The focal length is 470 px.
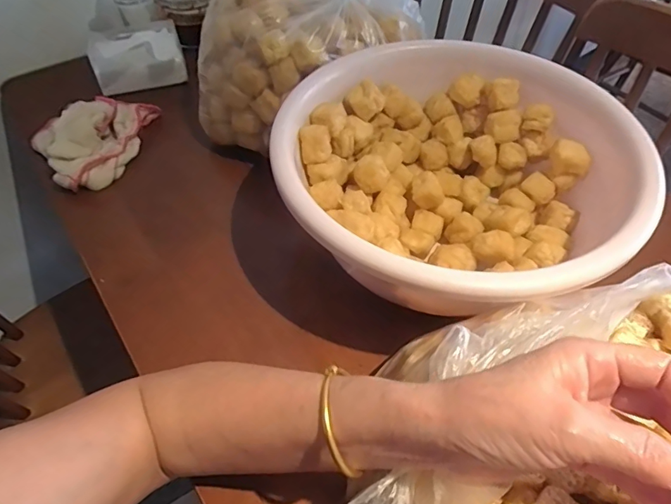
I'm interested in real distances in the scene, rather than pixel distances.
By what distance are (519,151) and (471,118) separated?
0.222ft

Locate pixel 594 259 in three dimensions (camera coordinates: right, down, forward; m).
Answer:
(0.191, 0.005, 0.349)

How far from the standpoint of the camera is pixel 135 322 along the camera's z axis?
480 millimetres

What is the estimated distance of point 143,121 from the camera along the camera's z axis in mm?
624

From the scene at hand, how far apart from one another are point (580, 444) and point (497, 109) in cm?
40.3

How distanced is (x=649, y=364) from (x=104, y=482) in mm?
290

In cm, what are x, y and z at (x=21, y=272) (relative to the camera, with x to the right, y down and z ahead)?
(-66.1, 4.3, 99.4)

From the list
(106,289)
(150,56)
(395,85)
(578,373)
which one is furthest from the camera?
(150,56)

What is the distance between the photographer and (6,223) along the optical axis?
85.9 centimetres

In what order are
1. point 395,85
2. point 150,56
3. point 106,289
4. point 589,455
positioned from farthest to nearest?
point 150,56
point 395,85
point 106,289
point 589,455

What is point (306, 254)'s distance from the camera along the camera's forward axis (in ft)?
2.010

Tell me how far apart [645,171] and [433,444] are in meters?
0.323

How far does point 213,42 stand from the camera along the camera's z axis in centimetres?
52.4

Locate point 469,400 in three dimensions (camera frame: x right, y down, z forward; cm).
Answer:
(6.2, 6.8, 21.8)

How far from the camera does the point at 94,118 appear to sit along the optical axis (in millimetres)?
569

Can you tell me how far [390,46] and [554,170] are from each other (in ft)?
0.725

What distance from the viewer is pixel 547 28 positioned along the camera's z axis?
74.4cm

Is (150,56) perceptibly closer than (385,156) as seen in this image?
No

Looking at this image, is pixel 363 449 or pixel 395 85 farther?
pixel 395 85

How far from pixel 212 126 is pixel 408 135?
0.785 ft

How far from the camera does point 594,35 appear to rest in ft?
2.047

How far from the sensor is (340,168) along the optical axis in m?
0.474
